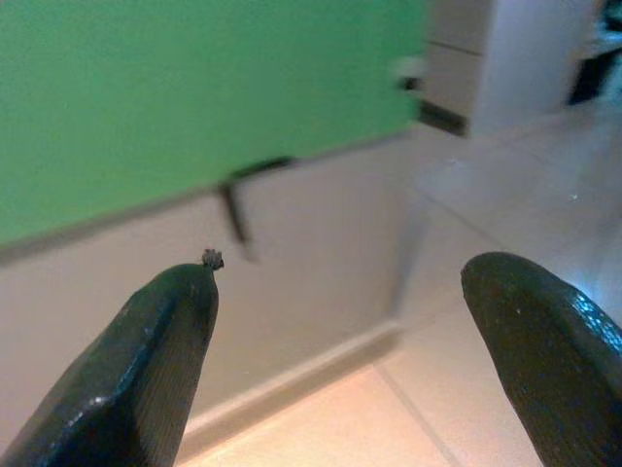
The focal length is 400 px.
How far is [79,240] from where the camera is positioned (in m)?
0.419

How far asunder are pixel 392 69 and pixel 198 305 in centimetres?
46.6

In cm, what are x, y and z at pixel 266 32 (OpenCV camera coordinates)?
(-4.8, -19.8, 38.9)

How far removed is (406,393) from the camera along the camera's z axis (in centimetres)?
85.1

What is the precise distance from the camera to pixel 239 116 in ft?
1.389

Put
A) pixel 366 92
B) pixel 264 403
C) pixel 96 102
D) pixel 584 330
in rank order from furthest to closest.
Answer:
pixel 264 403, pixel 366 92, pixel 96 102, pixel 584 330

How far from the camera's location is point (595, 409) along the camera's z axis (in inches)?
2.42

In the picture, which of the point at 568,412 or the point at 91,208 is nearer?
the point at 568,412

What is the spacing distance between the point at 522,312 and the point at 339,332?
73.1 cm

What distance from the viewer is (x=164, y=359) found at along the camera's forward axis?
6.9 cm

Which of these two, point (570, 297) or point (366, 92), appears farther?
point (366, 92)

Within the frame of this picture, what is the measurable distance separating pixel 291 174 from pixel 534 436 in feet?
1.455

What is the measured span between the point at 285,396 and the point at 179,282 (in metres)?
0.781

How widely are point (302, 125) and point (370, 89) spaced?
0.098m

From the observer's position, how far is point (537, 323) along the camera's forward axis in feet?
0.244

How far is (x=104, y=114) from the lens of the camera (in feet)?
1.190

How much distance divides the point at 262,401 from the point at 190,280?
0.762m

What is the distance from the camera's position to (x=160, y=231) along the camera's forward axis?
0.455 m

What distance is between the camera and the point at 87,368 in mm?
61

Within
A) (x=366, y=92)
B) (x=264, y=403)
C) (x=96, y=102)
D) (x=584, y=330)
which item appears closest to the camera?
(x=584, y=330)

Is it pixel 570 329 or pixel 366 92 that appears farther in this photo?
pixel 366 92

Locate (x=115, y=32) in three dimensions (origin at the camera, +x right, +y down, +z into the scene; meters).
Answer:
(-0.169, -0.170, 0.333)

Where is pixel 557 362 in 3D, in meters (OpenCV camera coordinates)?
(0.043, 0.023, 0.069)
